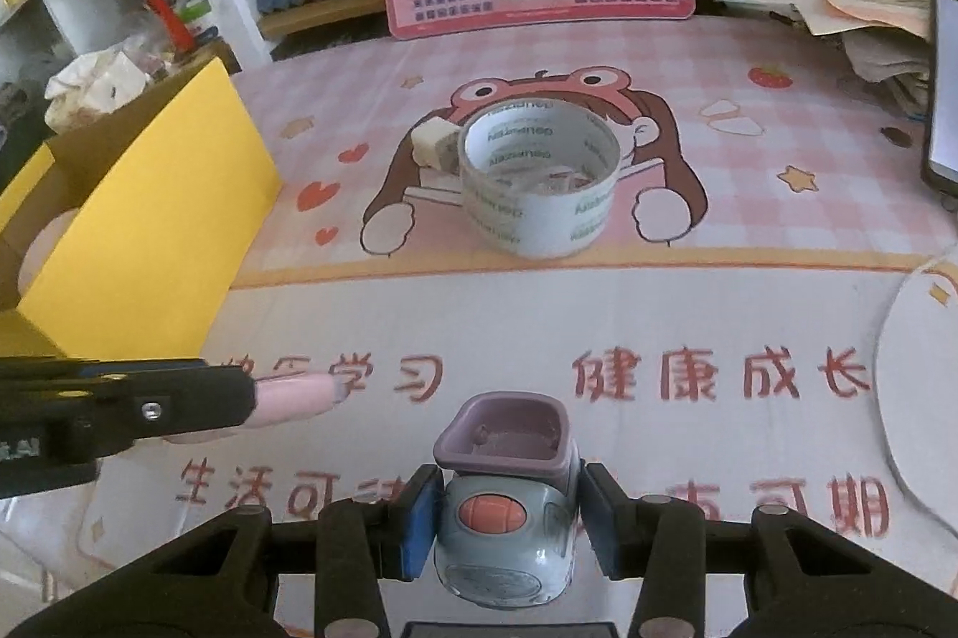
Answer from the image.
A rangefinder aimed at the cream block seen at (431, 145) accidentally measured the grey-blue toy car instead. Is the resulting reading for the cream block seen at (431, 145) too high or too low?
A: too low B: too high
A
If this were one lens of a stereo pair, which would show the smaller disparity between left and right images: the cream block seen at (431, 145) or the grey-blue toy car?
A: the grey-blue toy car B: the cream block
B
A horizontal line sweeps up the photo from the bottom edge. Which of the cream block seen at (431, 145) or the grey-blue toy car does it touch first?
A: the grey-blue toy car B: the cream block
A
